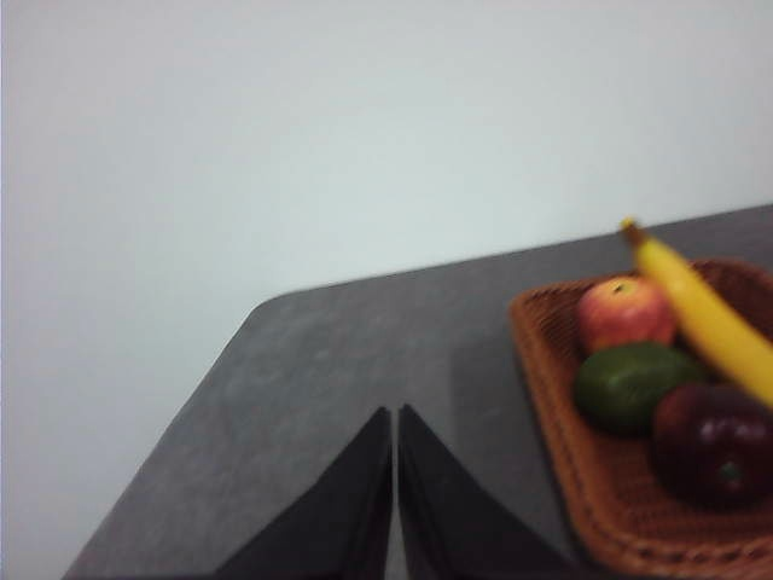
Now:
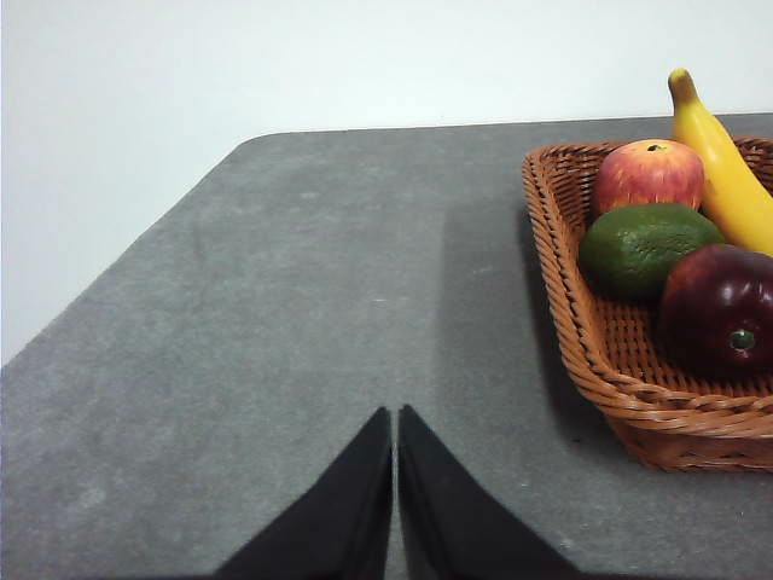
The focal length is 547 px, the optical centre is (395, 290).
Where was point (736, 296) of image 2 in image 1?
[715, 433]
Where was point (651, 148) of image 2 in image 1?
[618, 288]
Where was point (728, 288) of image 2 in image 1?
[707, 425]
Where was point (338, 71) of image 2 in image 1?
[335, 233]
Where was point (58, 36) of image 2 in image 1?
[84, 239]
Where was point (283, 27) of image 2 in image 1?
[282, 204]
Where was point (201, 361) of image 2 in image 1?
hidden
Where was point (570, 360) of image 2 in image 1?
[576, 522]
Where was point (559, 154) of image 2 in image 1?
[540, 296]
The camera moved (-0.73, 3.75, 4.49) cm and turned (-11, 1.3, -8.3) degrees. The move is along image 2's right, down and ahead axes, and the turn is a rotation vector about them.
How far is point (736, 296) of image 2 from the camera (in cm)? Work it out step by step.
Same point in image 1: (715, 433)
Lens distortion: small
Without the rotation = (715, 433) rotated by (11, -1.3, 8.3) degrees = (672, 365)
Disparity in y = 365 − 296 = 69 px
Pixels from centre = 365 − 290 = 75 px
Depth = (focal length × move down − pixels from centre × move ahead) / disparity = (547 × 3.75 − 75 × 4.49) / 69 = (2051.25 − 336.75) / 69 = 1714.5 / 69 = 24.8 cm
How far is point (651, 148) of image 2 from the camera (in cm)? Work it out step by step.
Same point in image 1: (618, 288)
Lens distortion: small
Without the rotation = (618, 288) rotated by (11, -1.3, 8.3) degrees = (612, 214)
Disparity in y = 214 − 148 = 66 px
Pixels from centre = 214 − 290 = -76 px
Depth = (focal length × move down − pixels from centre × move ahead) / disparity = (547 × 3.75 − (-76) × 4.49) / 66 = (2051.25 − (-341.24)) / 66 = 2392.49 / 66 = 36.2 cm
